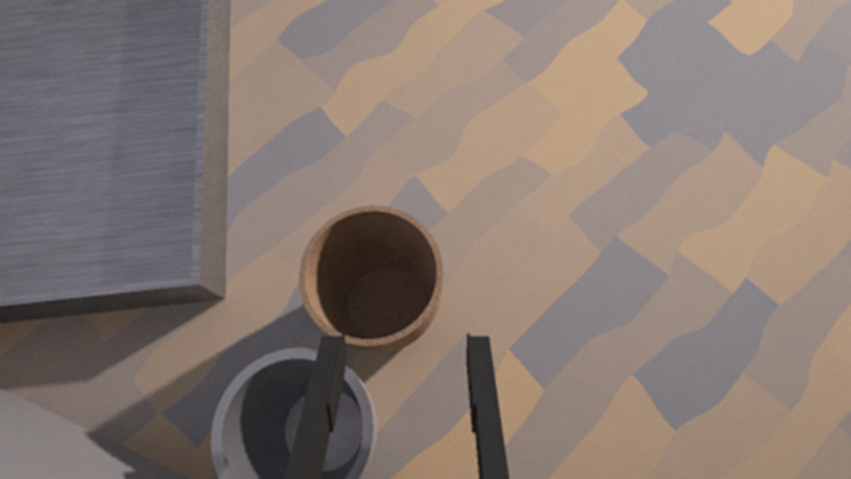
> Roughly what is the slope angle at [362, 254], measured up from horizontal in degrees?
81 deg
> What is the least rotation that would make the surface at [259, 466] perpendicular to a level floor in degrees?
8 deg
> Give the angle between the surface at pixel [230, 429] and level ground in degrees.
88 deg
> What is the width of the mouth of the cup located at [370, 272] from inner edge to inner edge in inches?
1.8 inches
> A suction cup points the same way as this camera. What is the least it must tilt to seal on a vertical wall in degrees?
71 deg
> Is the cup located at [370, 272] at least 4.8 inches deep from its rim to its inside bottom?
no
